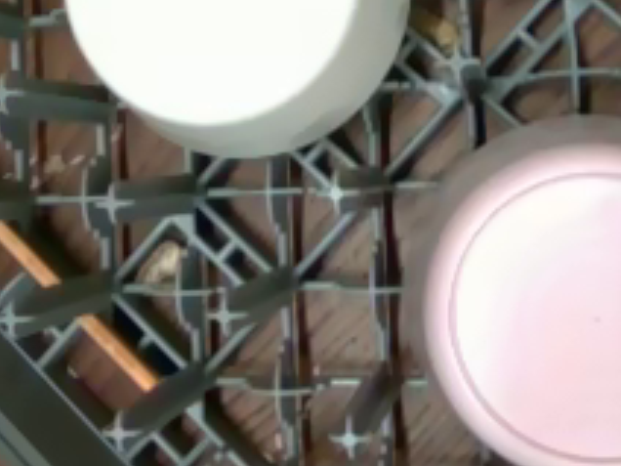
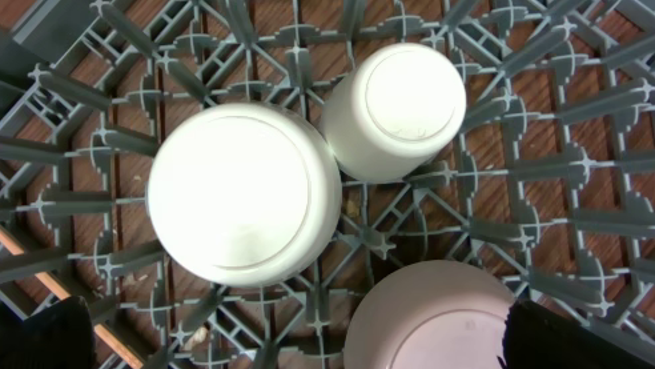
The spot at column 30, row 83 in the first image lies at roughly 321mm from the camera.
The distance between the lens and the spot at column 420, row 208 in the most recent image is 320mm.
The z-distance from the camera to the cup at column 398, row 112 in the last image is 214mm.
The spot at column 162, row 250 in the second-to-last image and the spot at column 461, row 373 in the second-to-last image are 153mm apart.
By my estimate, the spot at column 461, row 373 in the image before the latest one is 287mm from the camera.
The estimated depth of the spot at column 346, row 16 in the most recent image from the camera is 280mm.
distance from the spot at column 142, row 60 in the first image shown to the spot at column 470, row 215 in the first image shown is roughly 114mm
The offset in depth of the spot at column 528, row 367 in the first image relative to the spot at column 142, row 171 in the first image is -115mm.
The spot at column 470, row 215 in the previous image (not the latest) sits 279mm from the camera.
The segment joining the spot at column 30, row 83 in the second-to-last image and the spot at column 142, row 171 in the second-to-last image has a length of 84mm.
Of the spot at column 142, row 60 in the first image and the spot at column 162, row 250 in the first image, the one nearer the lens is the spot at column 142, row 60 in the first image.
